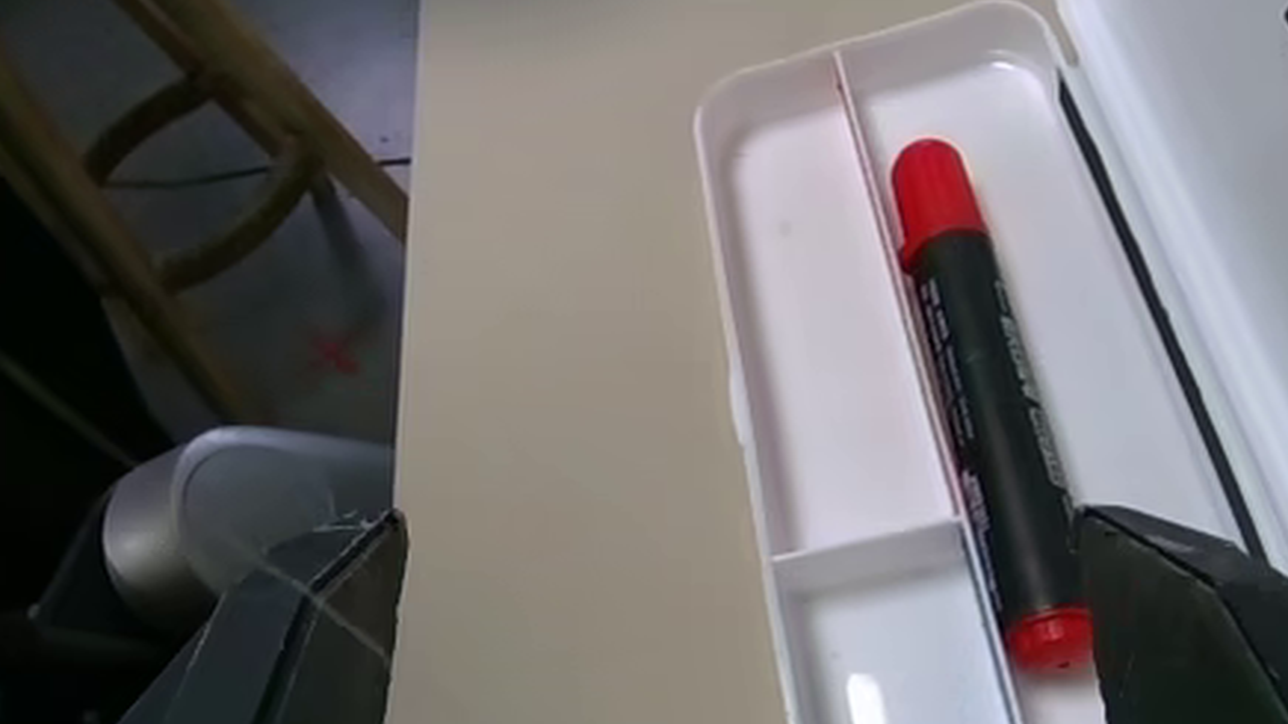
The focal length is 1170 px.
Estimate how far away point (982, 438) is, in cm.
21.7
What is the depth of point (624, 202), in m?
0.301
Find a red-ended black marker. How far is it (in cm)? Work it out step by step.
Location: (1017, 500)
Endpoints: (945, 419), (1036, 394)
Span in pixels = √((1036 − 945)² + (419 − 394)²) = 94 px
Physical span ≈ 1.7 cm
Depth = focal length × physical span / span in pixels = 1170 × 1.7 / 94 = 21.2 cm
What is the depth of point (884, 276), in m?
0.262
